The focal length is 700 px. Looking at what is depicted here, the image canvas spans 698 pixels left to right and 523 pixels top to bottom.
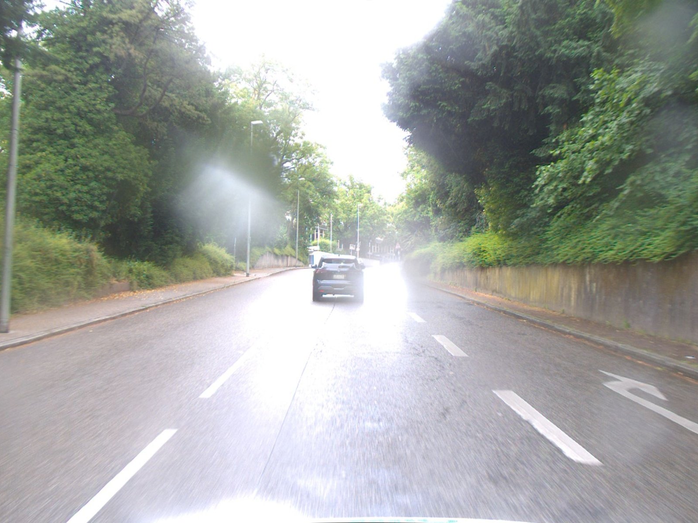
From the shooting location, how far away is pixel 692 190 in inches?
485

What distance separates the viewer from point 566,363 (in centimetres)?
1055

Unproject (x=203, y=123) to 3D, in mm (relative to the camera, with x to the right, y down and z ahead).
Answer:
(-6956, -6281, 33763)

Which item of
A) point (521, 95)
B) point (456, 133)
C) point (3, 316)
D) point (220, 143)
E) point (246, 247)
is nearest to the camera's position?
point (3, 316)

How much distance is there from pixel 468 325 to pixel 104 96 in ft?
51.7

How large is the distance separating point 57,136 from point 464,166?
14.3 m

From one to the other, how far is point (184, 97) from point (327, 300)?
12.3 meters

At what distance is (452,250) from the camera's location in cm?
3965

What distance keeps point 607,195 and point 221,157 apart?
19.4 metres

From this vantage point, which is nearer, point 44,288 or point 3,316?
point 3,316

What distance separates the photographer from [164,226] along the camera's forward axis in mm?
31835

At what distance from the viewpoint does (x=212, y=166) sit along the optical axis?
32.2 m

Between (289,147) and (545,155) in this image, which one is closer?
(545,155)

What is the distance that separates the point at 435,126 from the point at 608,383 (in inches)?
711

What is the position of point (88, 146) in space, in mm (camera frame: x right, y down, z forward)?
(-8897, -3744, 24310)

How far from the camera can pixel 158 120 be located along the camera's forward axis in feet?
102

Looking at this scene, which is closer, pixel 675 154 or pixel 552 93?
pixel 675 154

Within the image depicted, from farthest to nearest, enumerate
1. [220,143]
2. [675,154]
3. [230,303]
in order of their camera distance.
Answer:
[220,143]
[230,303]
[675,154]

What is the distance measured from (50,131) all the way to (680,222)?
20.8 m

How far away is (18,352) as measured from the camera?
11925 mm

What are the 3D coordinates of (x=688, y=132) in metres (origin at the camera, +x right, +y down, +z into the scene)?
(7.04, -2.55, 14.45)

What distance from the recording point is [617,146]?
1533cm

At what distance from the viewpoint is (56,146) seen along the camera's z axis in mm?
24133
